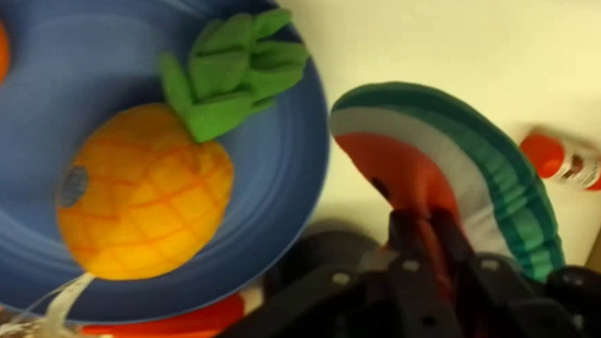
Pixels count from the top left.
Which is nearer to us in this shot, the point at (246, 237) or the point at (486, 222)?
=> the point at (486, 222)
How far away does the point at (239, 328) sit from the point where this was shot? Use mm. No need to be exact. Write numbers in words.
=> one hundred three millimetres
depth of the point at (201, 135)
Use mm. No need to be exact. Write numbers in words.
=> two hundred sixty-four millimetres
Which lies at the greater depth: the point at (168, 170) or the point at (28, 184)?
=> the point at (28, 184)
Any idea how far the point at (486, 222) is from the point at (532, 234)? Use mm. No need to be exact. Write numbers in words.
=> seventeen millimetres
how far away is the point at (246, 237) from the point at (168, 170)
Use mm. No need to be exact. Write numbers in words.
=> one hundred one millimetres
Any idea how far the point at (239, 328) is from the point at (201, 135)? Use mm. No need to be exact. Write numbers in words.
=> one hundred seventy-three millimetres
